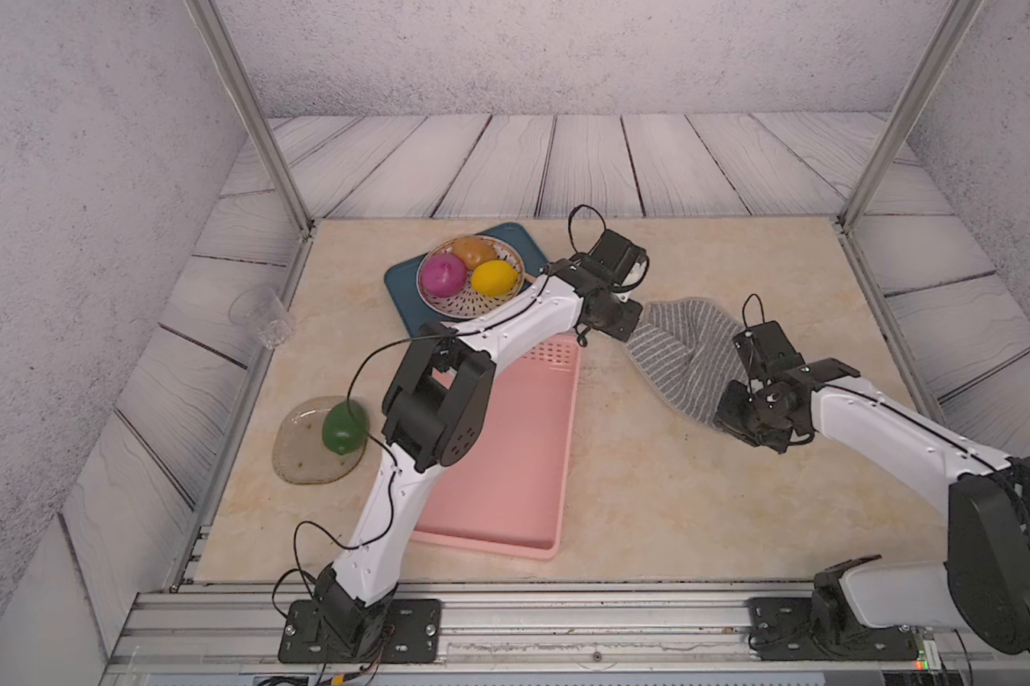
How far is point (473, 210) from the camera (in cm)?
125.8
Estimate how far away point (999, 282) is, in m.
0.867
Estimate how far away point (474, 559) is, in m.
0.804
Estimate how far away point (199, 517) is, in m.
0.892
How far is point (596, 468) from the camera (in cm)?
90.0
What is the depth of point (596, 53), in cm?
99.1
